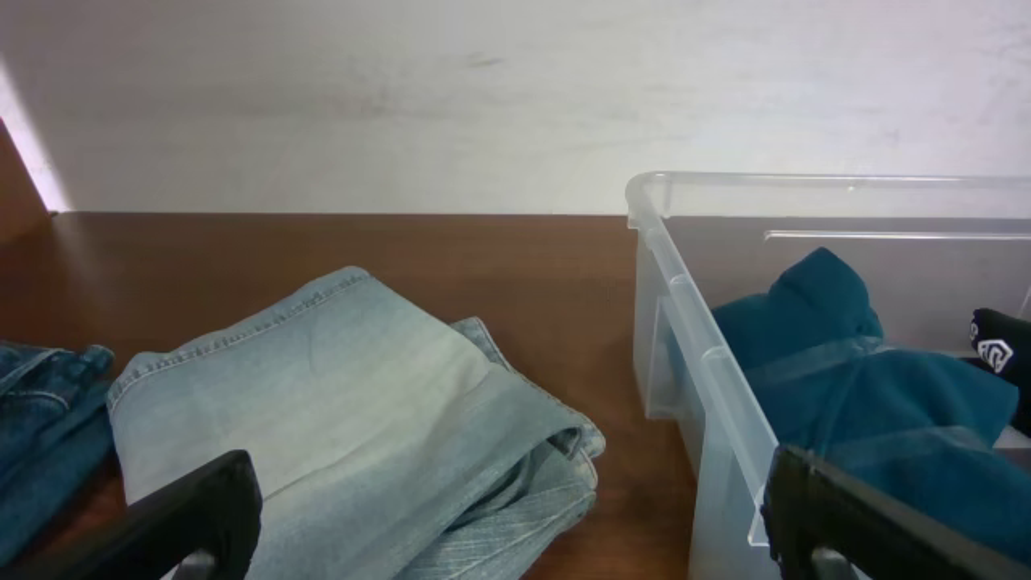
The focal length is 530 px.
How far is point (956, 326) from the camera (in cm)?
38.7
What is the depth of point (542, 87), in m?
0.547
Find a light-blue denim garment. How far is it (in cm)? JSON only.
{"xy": [427, 477], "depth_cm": 24.6}
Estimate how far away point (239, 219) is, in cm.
59.8
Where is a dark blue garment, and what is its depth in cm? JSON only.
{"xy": [55, 429], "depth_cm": 27.9}
